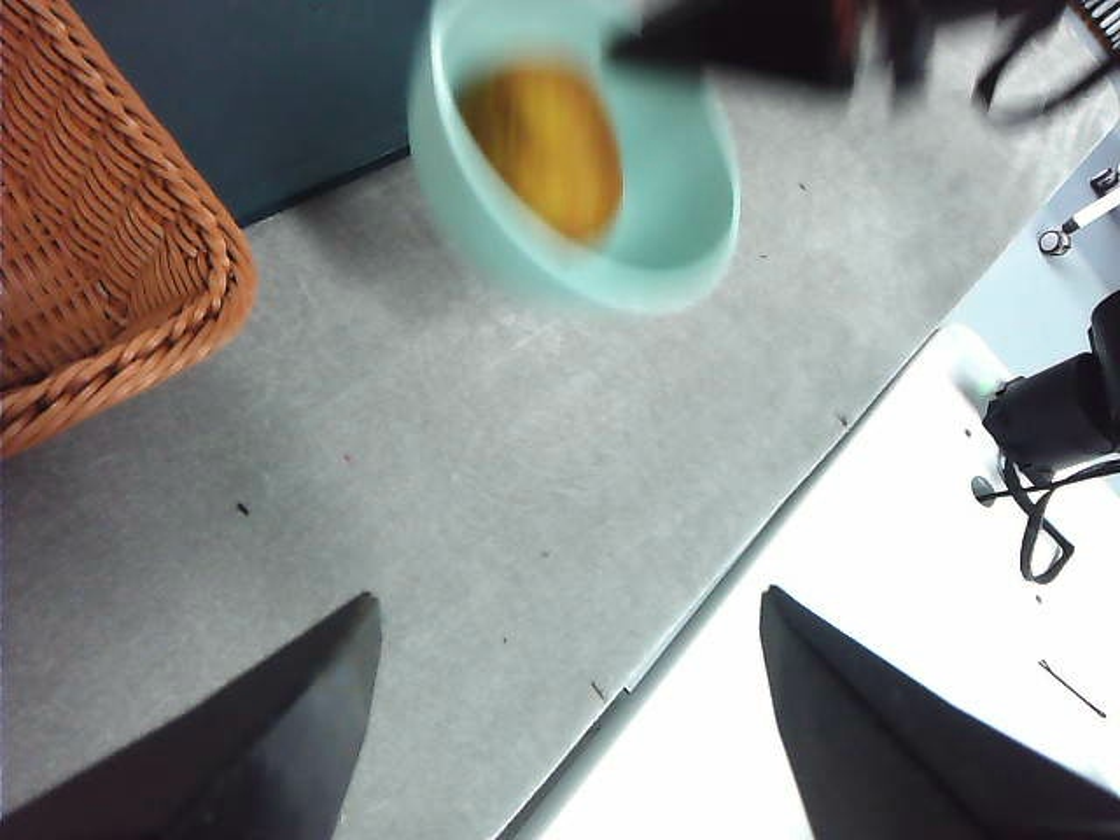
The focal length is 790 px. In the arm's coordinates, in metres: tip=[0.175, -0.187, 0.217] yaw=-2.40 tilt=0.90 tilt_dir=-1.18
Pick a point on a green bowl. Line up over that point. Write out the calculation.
Green bowl: at (667, 249)
Spot straight below the gripper: (359, 733)
Gap right in the image ≈ 0.090 m
Gap up in the image ≈ 0.184 m
Image right, in the arm's axes = (cos(yaw), sin(yaw)) = (cos(-2.40), sin(-2.40)) = (-0.737, -0.675)
Image up, in the arm's axes = (-sin(yaw), cos(yaw)) = (0.675, -0.737)
Move = gap right × image right + gap up × image up = 0.090 × (-0.737, -0.675) + 0.184 × (0.675, -0.737) = (0.058, -0.196) m
New position = tip + move = (0.175, -0.187) + (0.058, -0.196) = (0.233, -0.383) m
Length of the move = √(0.058² + (-0.196)²) = 0.204 m
Lined up before moving (within 0.02 m)? 0.204 ≥ 0.02, so no
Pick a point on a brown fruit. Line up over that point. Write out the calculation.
Brown fruit: at (538, 121)
Spot straight below the gripper: (359, 733)
Gap right in the image ≈ 0.026 m
Gap up in the image ≈ 0.213 m
Image right, in the arm's axes = (cos(yaw), sin(yaw)) = (cos(-2.40), sin(-2.40)) = (-0.737, -0.675)
Image up, in the arm's axes = (-sin(yaw), cos(yaw)) = (0.675, -0.737)
Move = gap right × image right + gap up × image up = 0.026 × (-0.737, -0.675) + 0.213 × (0.675, -0.737) = (0.125, -0.175) m
New position = tip + move = (0.175, -0.187) + (0.125, -0.175) = (0.300, -0.362) m
Length of the move = √(0.125² + (-0.175)²) = 0.215 m
Lined up before moving (within 0.02 m)? 0.215 ≥ 0.02, so no
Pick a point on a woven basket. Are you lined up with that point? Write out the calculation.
Woven basket: at (126, 266)
Spot straight below the gripper: (359, 733)
Gap right in the image ≈ -0.105 m
Gap up in the image ≈ 0.146 m
Image right, in the arm's axes = (cos(yaw), sin(yaw)) = (cos(-2.40), sin(-2.40)) = (-0.737, -0.675)
Image up, in the arm's axes = (-sin(yaw), cos(yaw)) = (0.675, -0.737)
Move = gap right × image right + gap up × image up = -0.105 × (-0.737, -0.675) + 0.146 × (0.675, -0.737) = (0.176, -0.037) m
New position = tip + move = (0.175, -0.187) + (0.176, -0.037) = (0.351, -0.224) m
Length of the move = √(0.176² + (-0.037)²) = 0.180 m
Lined up (within 0.02 m)? 0.180 ≥ 0.02, so no
